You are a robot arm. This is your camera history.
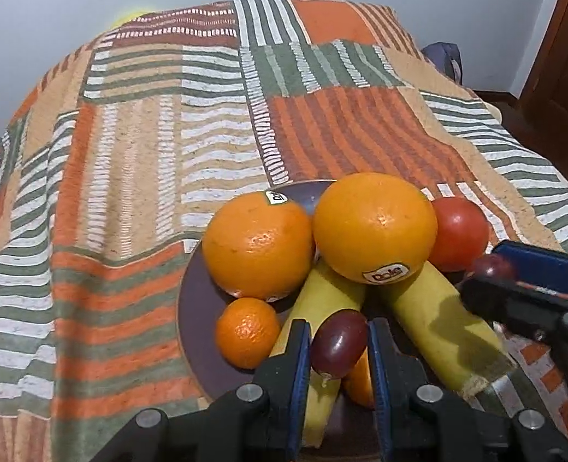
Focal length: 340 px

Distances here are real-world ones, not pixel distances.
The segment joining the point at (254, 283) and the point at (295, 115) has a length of 226 millimetres.
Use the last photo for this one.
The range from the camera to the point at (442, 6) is 1173 millimetres.
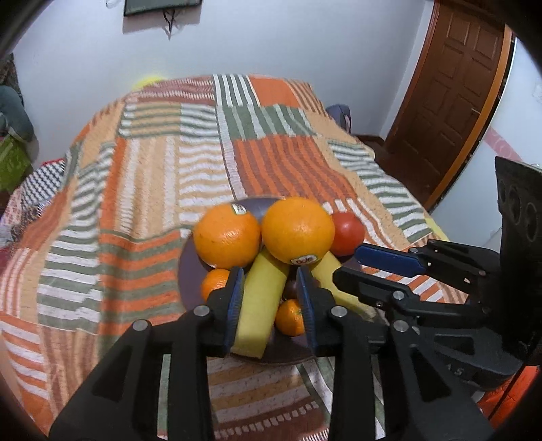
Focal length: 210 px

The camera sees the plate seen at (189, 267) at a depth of 193 millimetres.
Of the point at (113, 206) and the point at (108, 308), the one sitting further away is the point at (113, 206).
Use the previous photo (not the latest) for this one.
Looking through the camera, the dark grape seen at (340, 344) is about 108 millimetres away.
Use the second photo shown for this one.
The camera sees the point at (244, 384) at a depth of 134 millimetres.
